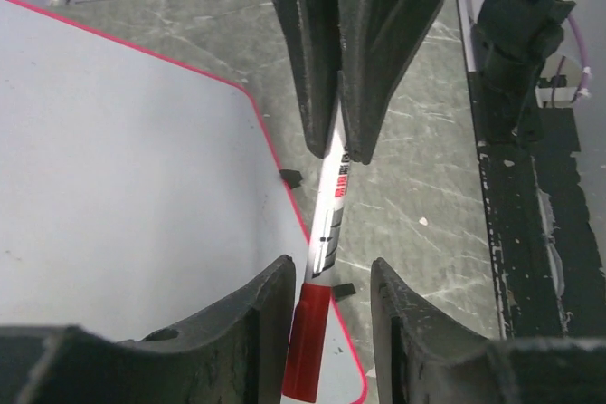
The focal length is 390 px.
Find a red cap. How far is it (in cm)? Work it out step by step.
Pixel: (310, 319)
Endpoints: (298, 400), (315, 284)
Size in pixels = √((315 − 298)² + (400 − 284)²) = 117 px
True size ≈ 3.8 cm
Depth = focal length × true size ÷ size in pixels = 390 × 3.8 ÷ 117 = 12.7 cm
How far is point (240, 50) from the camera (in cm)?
59.7
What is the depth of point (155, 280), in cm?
27.7
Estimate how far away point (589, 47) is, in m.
0.530
